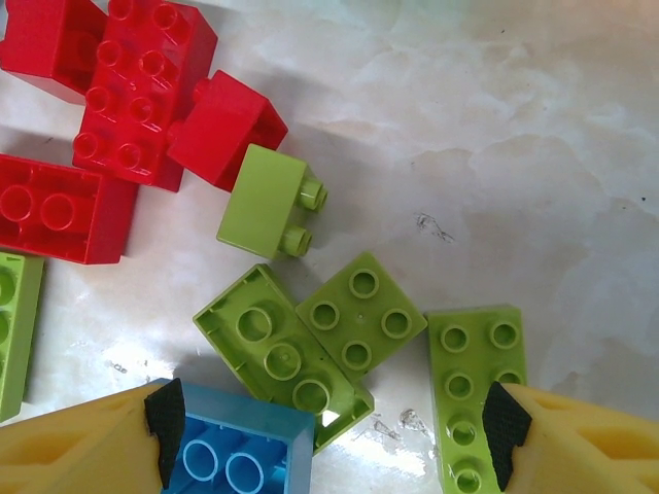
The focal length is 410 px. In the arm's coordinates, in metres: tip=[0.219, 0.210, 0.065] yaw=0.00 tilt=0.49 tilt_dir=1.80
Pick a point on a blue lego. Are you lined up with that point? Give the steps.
Blue lego: at (245, 445)
Going straight down, the gripper lands at: (345, 364)
Gap right in the picture: about -0.031 m
Gap up in the picture: about -0.025 m
Picture right, in the arm's axes = (cos(yaw), sin(yaw)) = (cos(0.00), sin(0.00)) = (1.000, 0.000)
Picture up, in the arm's axes = (-sin(yaw), cos(yaw)) = (0.000, 1.000)
Move = gap right * picture right + gap up * picture up = -0.031 * (1.000, 0.000) + (-0.025) * (0.000, 1.000) = (-0.031, -0.025) m
New position = tip + move = (0.219, 0.210) + (-0.031, -0.025) = (0.188, 0.185) m
Distance to move = sqrt((-0.031)^2 + (-0.025)^2) = 0.040 m
Lined up (within 0.02 m)? 0.040 >= 0.02, so no
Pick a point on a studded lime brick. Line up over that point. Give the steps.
Studded lime brick: at (278, 189)
Going straight down, the gripper lands at: (345, 364)
Gap right in the picture: about -0.019 m
Gap up in the picture: about 0.055 m
Picture right, in the arm's axes = (cos(yaw), sin(yaw)) = (cos(0.00), sin(0.00)) = (1.000, 0.000)
Picture up, in the arm's axes = (-sin(yaw), cos(yaw)) = (0.000, 1.000)
Move = gap right * picture right + gap up * picture up = -0.019 * (1.000, 0.000) + 0.055 * (0.000, 1.000) = (-0.019, 0.055) m
New position = tip + move = (0.219, 0.210) + (-0.019, 0.055) = (0.200, 0.265) m
Distance to move = sqrt((-0.019)^2 + 0.055^2) = 0.058 m
Lined up to begin with (within 0.02 m)? 0.058 >= 0.02, so no
